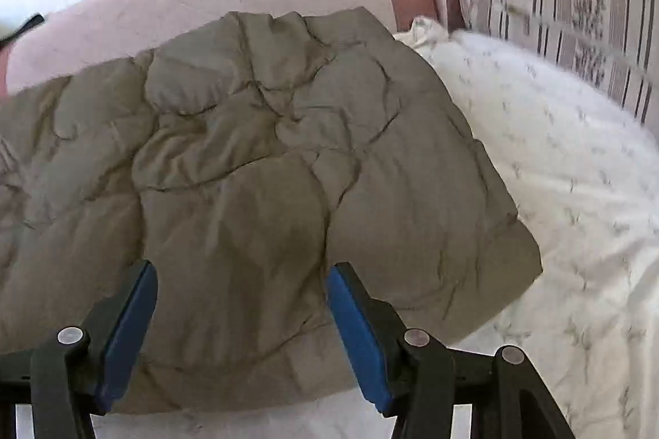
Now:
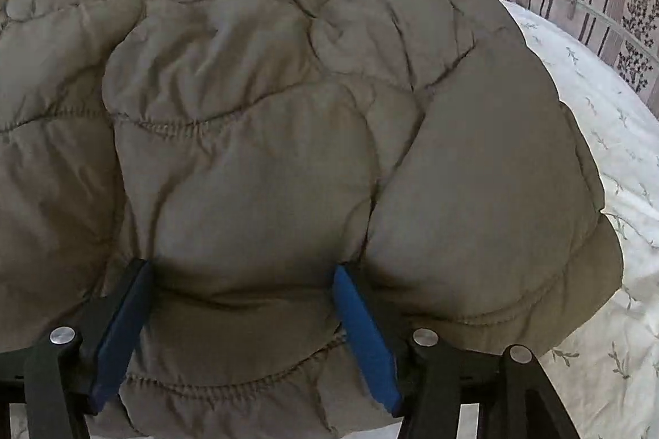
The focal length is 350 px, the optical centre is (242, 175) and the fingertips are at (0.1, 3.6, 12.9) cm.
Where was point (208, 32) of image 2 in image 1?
[204, 134]
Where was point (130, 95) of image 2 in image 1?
[151, 175]
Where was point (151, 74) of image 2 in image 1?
[165, 162]
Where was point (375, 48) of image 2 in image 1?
[322, 127]
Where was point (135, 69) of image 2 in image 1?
[154, 160]
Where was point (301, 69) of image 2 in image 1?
[267, 145]
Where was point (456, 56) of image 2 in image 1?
[385, 121]
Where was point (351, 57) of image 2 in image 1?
[304, 136]
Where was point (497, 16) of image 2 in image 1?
[424, 79]
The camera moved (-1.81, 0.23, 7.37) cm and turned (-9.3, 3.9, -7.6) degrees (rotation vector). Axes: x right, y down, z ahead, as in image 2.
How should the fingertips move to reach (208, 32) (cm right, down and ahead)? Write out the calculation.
In image 1: (204, 134)
Lens distortion: too large to triangulate
Depth ≈ 15.1 cm
Right of the camera ≈ -1.6 cm
Down from the camera ≈ -6.6 cm
Offset = (right, down, depth) - fingertips = (-1.6, -6.6, 15.1) - (0.1, 3.6, 12.9) = (-1.7, -10.2, 2.2) cm
If I closed now, would that point be between the fingertips? no
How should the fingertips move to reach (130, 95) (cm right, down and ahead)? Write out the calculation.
In image 1: (151, 175)
Lens distortion: too large to triangulate
Depth ≈ 13.6 cm
Right of the camera ≈ -4.6 cm
Down from the camera ≈ -3.3 cm
Offset = (right, down, depth) - fingertips = (-4.6, -3.3, 13.6) - (0.1, 3.6, 12.9) = (-4.7, -6.9, 0.7) cm
If I closed now, would that point be between the fingertips? no
